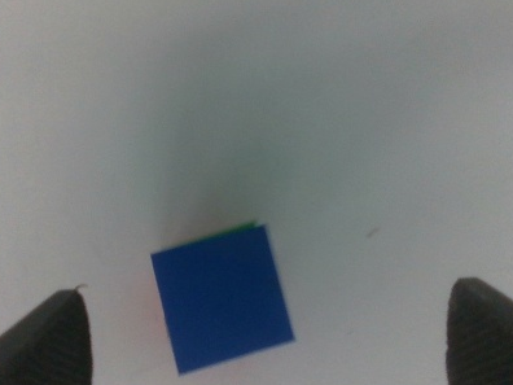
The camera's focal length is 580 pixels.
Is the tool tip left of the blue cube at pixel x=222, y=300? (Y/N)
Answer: N
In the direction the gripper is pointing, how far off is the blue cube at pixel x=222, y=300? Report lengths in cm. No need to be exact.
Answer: About 11 cm.
